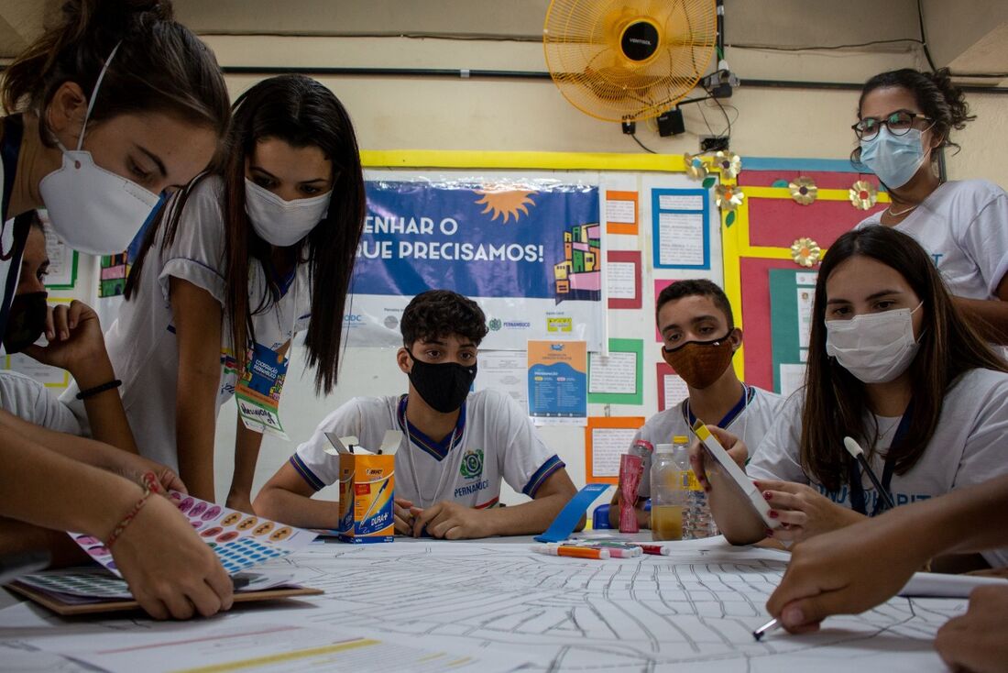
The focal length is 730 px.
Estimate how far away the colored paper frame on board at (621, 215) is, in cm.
280.1
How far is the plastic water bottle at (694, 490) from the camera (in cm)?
160.0
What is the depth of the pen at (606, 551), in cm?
124.1
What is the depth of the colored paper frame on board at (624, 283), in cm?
277.9
